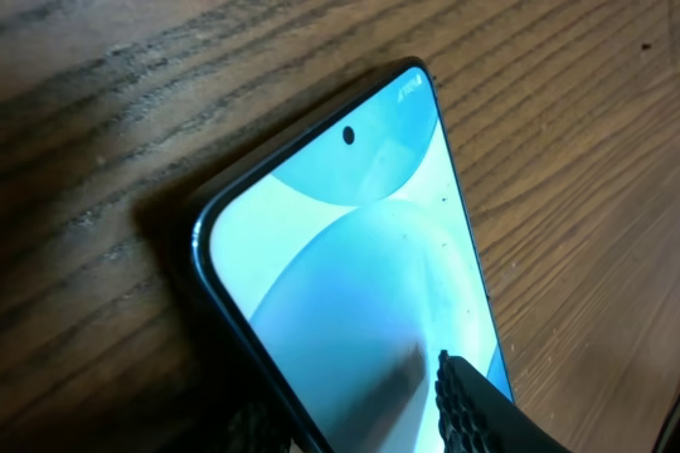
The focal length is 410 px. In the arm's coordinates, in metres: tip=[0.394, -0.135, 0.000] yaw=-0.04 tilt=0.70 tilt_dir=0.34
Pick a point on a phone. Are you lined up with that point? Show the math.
Phone: pixel (326, 249)
Going straight down, the gripper lands at: (364, 372)
Gap right in the picture ≈ -0.010 m
Gap up in the picture ≈ 0.032 m
Picture right, in the arm's axes = (cos(yaw), sin(yaw)) = (cos(-0.04), sin(-0.04)) = (0.999, -0.040)
Picture up, in the arm's axes = (-sin(yaw), cos(yaw)) = (0.040, 0.999)
Move = gap right × picture right + gap up × picture up = -0.010 × (0.999, -0.040) + 0.032 × (0.040, 0.999) = (-0.009, 0.032) m
Goal = tip + move = (0.394, -0.135) + (-0.009, 0.032) = (0.385, -0.103) m
Distance to move = √((-0.009)² + 0.032²) = 0.033 m
Lined up (within 0.02 m)? 0.033 ≥ 0.02, so no
